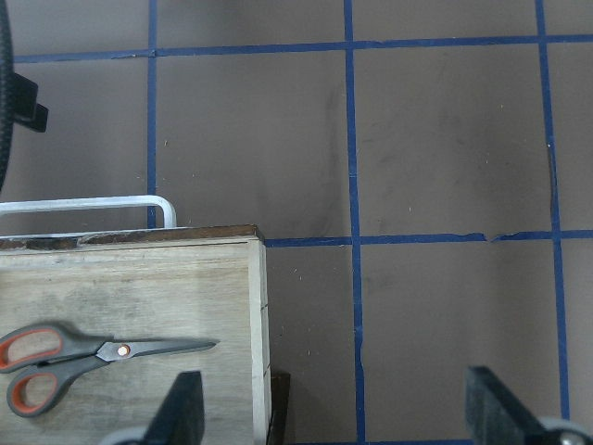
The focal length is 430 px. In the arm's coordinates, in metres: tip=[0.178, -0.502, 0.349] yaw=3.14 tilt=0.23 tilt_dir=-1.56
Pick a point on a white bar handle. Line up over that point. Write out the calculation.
White bar handle: at (143, 199)
Spot straight below the gripper: (313, 308)
Gap right in the picture: about -0.147 m
Gap up in the picture: about 0.107 m
Picture right, in the arm's axes = (cos(yaw), sin(yaw)) = (cos(3.14), sin(3.14)) = (-1.000, 0.002)
Picture up, in the arm's axes = (-sin(yaw), cos(yaw)) = (-0.002, -1.000)
Move = gap right * picture right + gap up * picture up = -0.147 * (-1.000, 0.002) + 0.107 * (-0.002, -1.000) = (0.147, -0.107) m
New position = tip + move = (0.178, -0.502) + (0.147, -0.107) = (0.325, -0.609) m
Length of the move = sqrt(0.147^2 + (-0.107)^2) = 0.182 m
Lined up before the move (within 0.02 m)? 0.182 >= 0.02, so no
